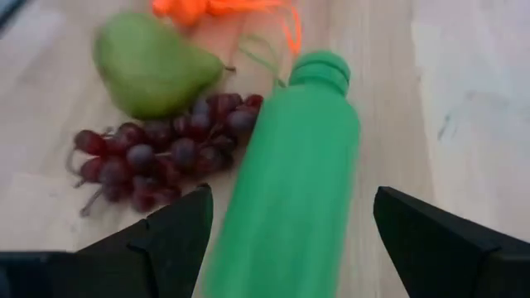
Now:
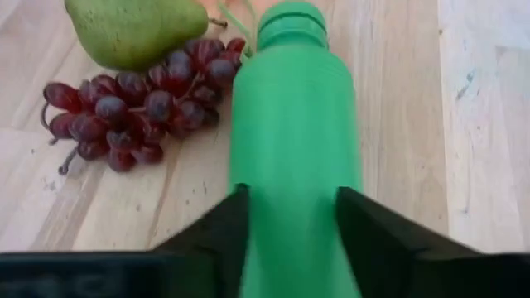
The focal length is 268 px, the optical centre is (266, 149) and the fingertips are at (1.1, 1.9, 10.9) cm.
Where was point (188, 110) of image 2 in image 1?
[208, 155]
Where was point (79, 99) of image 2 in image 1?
[106, 145]
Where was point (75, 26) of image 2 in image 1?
[106, 79]
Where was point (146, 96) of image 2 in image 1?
[170, 143]
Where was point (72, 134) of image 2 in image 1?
[100, 179]
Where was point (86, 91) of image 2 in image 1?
[113, 138]
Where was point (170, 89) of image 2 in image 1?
[192, 136]
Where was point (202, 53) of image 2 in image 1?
[222, 105]
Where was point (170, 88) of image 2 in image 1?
[192, 135]
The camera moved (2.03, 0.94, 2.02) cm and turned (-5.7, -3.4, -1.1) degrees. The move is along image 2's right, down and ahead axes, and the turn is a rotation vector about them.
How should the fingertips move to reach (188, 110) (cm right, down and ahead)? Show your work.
In image 1: (208, 155)
Lens distortion: small
With the camera's turn undone = (208, 155) rotated by (5.7, 3.4, 1.1) degrees = (224, 127)
Shift in x = 224 − 188 = 36 px
Pixels from centre = 224 − 266 = -42 px
Depth = (focal length × move right − pixels from centre × move ahead) ÷ shift = (268 × 2.03 − (-42) × 2.02) ÷ 36 = (544.04 − (-84.84)) ÷ 36 = 628.88 ÷ 36 = 17.5 cm
Right of the camera = (x − centre x) × depth ÷ focal length = (188 − 266) × 17.5 ÷ 268 = -5.1 cm
Down from the camera = (y − centre y) × depth ÷ focal length = (110 − 149) × 17.5 ÷ 268 = -2.5 cm
Offset = (right, down, depth) − fingertips = (-5.1, -2.5, 17.5) − (1.1, 1.9, 10.9) = (-6.2, -4.4, 6.6) cm
Is that point where the fingertips would close? no
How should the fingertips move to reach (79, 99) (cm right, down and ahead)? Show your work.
In image 1: (106, 145)
Lens distortion: small
With the camera's turn undone = (106, 145) rotated by (5.7, 3.4, 1.1) degrees = (126, 116)
Shift in x = 126 − 79 = 47 px
Pixels from centre = 126 − 266 = -140 px
Depth = (focal length × move right − pixels from centre × move ahead) ÷ shift = (268 × 2.03 − (-140) × 2.02) ÷ 47 = (544.04 − (-282.8)) ÷ 47 = 826.84 ÷ 47 = 17.6 cm
Right of the camera ≈ -12.5 cm
Down from the camera ≈ -3.3 cm
Offset = (right, down, depth) − fingertips = (-12.5, -3.3, 17.6) − (1.1, 1.9, 10.9) = (-13.6, -5.2, 6.7) cm
Is that point where the fingertips would close? no
